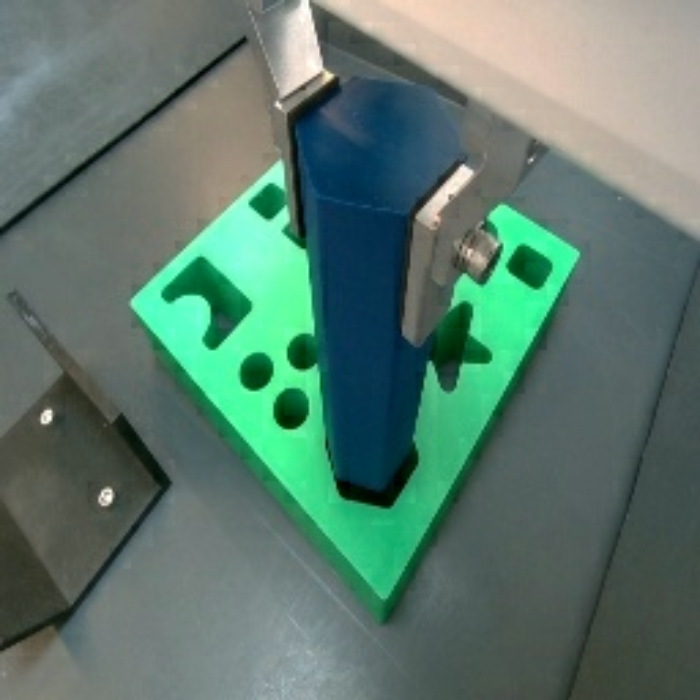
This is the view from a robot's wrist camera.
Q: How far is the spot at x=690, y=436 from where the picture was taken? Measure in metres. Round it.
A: 0.27 m
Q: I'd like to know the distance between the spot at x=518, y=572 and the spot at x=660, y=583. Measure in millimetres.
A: 72 mm
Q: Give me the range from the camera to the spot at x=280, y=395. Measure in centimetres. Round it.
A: 27 cm
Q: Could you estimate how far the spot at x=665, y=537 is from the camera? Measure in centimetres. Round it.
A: 24 cm
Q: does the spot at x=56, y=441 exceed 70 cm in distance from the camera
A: Nope
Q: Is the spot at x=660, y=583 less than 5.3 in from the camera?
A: Nope
